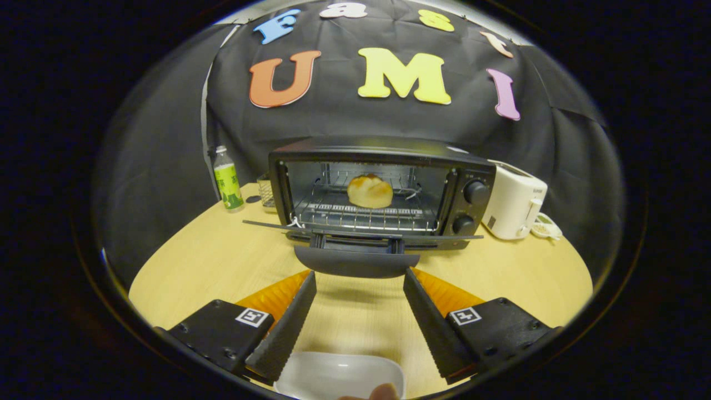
Can you see whether point (496,244) or the green label at (228,179) is farther from the camera?
=> green label at (228,179)
Does point (424,136) sit beyond the 300 mm mark from the camera? (yes/no)
=> Yes
Measure point (286,189) to the green label at (228,179), straight line. Give it in mm. Digits only.
=> 246
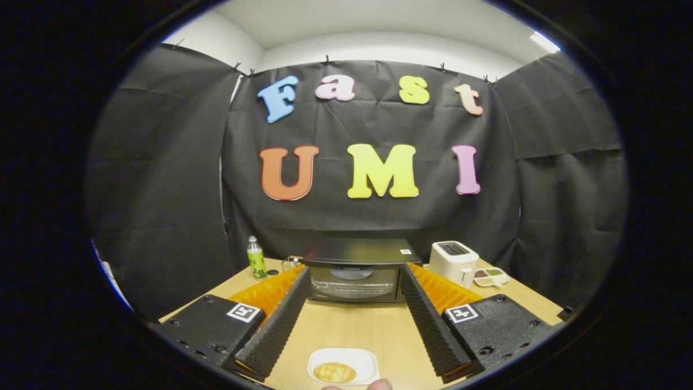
Can you see whether point (475,265) or the light wooden table at (353,329) is farther from the camera?
=> point (475,265)
Does point (323,103) sit beyond the 2000 mm mark from the camera? (yes/no)
=> No
Measure point (416,214) to the light wooden table at (353,329), straight line. Give it in mm. Digits only.
=> 634
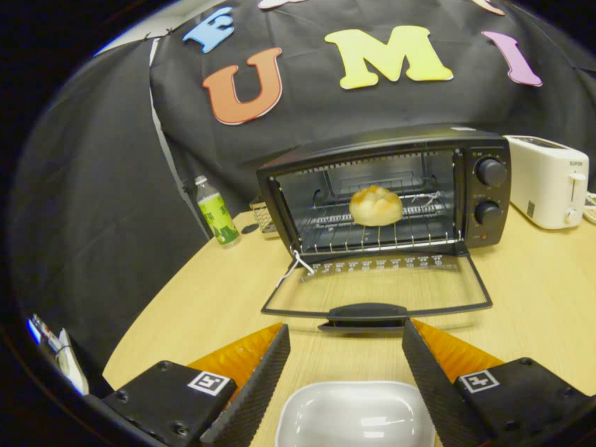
Can you see whether the dark handle at (368,312) or the green-labelled bottle at (217,211) is farther from the camera?
=> green-labelled bottle
Does the black toaster oven at (483,232) sit beyond the 100 mm mark from the camera? (yes/no)
=> Yes
Measure point (320,193) to the black toaster oven at (483,232), straight line. Give it in mm. Digits only.
=> 326
